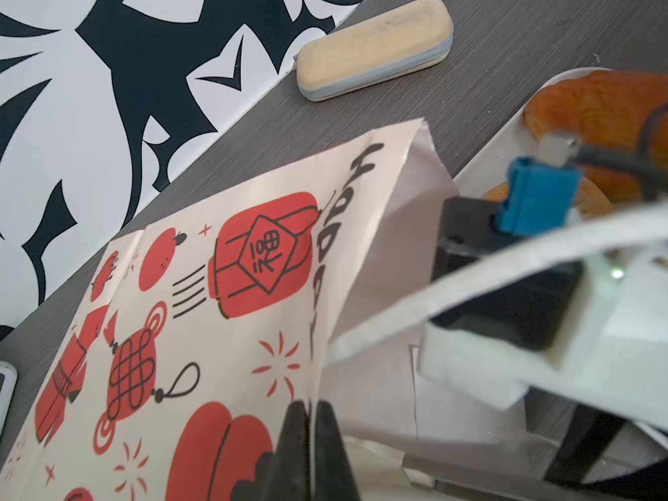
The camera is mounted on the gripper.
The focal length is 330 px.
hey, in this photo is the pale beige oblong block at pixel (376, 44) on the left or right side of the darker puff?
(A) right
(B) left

(B)

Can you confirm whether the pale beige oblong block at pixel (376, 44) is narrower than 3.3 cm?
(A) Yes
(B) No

(B)

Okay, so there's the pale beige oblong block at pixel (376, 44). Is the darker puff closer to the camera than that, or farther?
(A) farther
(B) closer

(B)

